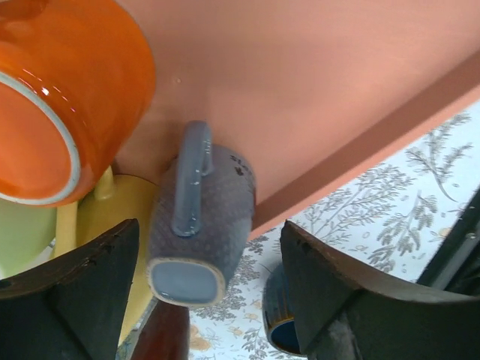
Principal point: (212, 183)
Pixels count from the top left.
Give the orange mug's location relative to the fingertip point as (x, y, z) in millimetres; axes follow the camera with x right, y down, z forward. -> -62, -56, -38
